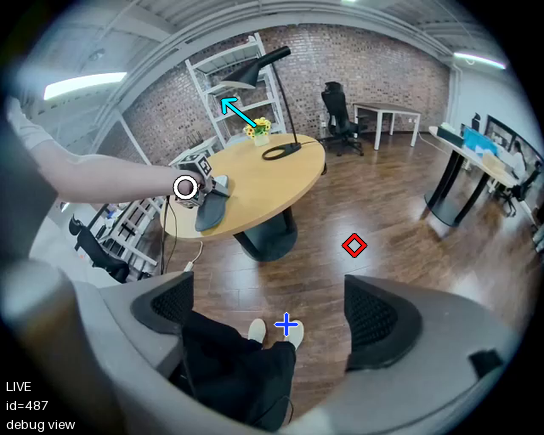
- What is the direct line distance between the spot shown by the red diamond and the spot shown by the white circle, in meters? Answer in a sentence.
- It comes to 1.241 m.
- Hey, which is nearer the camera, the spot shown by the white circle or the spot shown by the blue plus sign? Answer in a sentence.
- I'd say the spot shown by the white circle.
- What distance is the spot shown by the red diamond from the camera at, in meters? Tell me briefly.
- Somewhere near 0.999 m.
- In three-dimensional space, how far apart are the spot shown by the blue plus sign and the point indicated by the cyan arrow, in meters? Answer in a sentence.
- My estimate is 3.236 m.
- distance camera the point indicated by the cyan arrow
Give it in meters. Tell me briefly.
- Close to 1.794 m.
